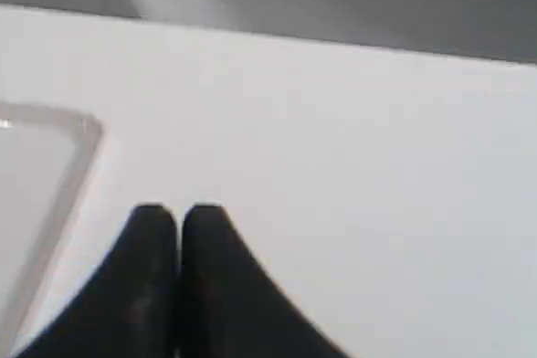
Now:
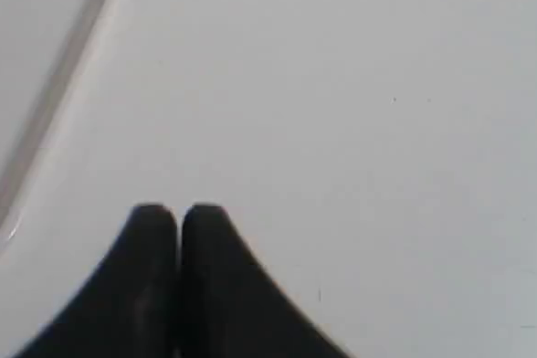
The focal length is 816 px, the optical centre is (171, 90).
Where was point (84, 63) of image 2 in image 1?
[75, 213]
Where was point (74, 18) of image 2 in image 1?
[65, 168]
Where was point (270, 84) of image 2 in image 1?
[256, 227]
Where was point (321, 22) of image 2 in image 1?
[303, 162]
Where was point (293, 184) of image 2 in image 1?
hidden
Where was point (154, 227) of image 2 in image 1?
on the gripper
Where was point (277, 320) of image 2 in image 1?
on the gripper
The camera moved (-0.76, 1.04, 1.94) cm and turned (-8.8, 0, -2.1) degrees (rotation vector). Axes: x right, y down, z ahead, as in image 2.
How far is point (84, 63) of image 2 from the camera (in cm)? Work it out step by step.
In image 1: (75, 213)
Lens distortion: small
Corrected for the turn = (75, 213) rotated by (8.8, 0, 2.1) degrees = (74, 83)
Parallax in y = 83 - 63 = 20 px
Pixels from centre = 83 - 90 = -7 px
Depth = (focal length · move down - pixels from centre · move ahead) / parallax = (816 · 1.04 - (-7) · 1.94) / 20 = (848.64 - (-13.58)) / 20 = 862.22 / 20 = 43.1 cm
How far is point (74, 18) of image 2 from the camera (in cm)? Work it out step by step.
In image 1: (65, 168)
Lens distortion: small
Corrected for the turn = (65, 168) rotated by (8.8, 0, 2.1) degrees = (65, 38)
Parallax in y = 38 - 18 = 20 px
Pixels from centre = 38 - 90 = -52 px
Depth = (focal length · move down - pixels from centre · move ahead) / parallax = (816 · 1.04 - (-52) · 1.94) / 20 = (848.64 - (-100.88)) / 20 = 949.52 / 20 = 47.5 cm
